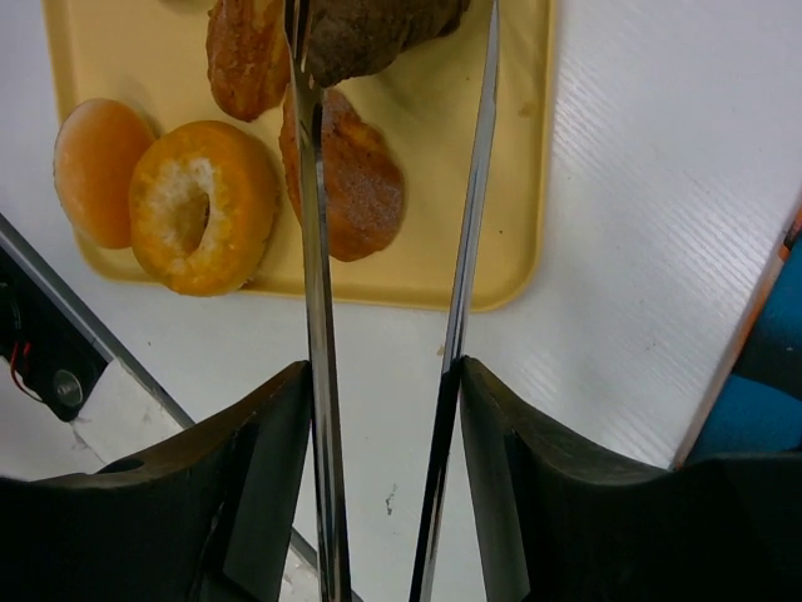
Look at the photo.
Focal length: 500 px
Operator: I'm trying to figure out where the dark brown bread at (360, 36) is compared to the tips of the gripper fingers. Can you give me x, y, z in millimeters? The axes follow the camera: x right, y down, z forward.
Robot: (-11, -122, 41)
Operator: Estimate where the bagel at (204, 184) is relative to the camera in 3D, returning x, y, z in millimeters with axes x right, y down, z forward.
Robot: (-105, -63, 261)
